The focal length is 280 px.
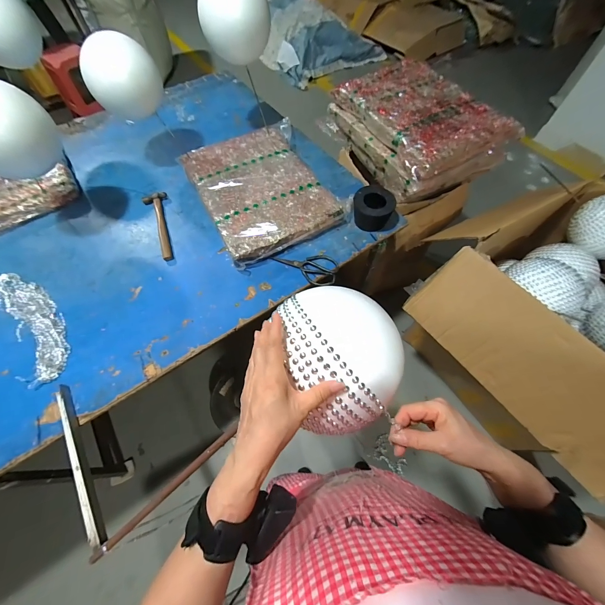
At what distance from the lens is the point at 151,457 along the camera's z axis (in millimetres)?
1212

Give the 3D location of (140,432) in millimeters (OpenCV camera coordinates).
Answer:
(-709, 570, 1213)

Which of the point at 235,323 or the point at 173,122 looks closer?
the point at 235,323

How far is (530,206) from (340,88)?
0.782 metres

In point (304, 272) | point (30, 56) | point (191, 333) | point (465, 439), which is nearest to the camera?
point (465, 439)

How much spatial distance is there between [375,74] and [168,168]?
0.853m

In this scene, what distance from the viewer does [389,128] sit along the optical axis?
899 millimetres

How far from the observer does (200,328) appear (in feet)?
2.303

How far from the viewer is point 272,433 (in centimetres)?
26.7

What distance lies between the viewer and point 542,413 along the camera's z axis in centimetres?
72.7

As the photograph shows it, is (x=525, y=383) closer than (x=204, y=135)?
Yes

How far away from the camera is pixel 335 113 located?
108.1cm

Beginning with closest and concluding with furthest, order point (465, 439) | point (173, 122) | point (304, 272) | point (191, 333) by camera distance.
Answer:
point (465, 439), point (191, 333), point (304, 272), point (173, 122)

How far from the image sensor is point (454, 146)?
2.744 ft

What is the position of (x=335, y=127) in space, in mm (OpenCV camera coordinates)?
(135, -710, 1125)

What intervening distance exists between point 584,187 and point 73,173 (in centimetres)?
176.4

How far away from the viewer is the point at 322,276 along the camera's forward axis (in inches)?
29.89

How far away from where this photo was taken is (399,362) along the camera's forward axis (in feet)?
1.151

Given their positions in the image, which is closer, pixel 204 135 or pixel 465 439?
pixel 465 439

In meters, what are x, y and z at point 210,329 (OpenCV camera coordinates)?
(-0.232, 0.067, 0.700)

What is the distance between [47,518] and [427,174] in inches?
84.14

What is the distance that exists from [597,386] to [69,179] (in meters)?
1.686

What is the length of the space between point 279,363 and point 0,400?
770mm
